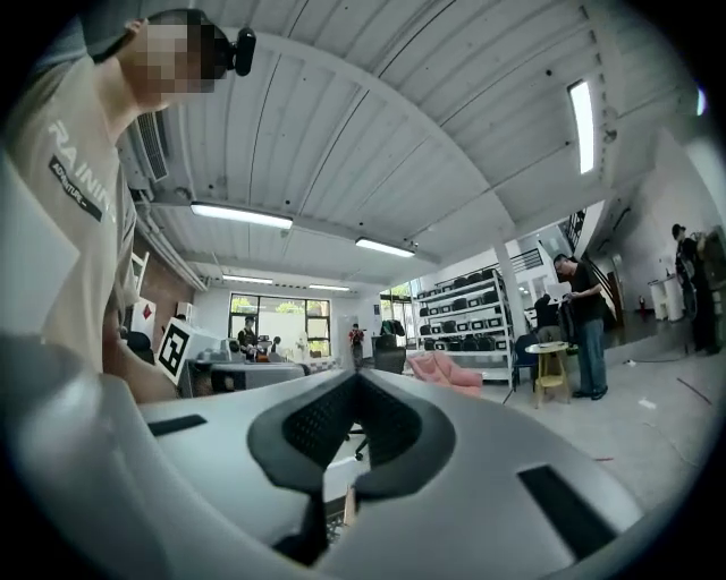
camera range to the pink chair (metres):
1.93
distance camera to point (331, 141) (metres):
1.33
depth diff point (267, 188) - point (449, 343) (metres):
-1.46
